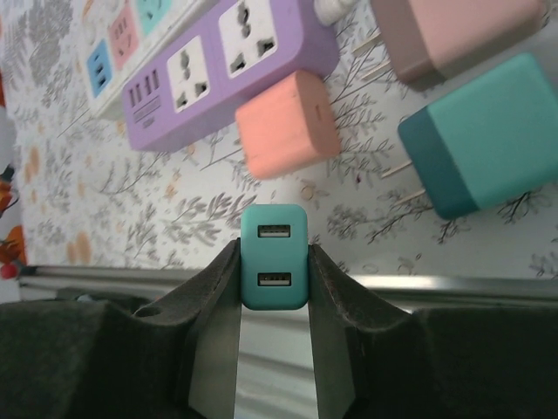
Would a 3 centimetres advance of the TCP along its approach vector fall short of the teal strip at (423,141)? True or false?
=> False.
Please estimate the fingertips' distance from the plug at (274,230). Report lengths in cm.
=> 2.3 centimetres.
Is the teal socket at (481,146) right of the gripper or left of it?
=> Right.
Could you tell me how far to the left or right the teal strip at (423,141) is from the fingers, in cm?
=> Right: 5.2 centimetres.
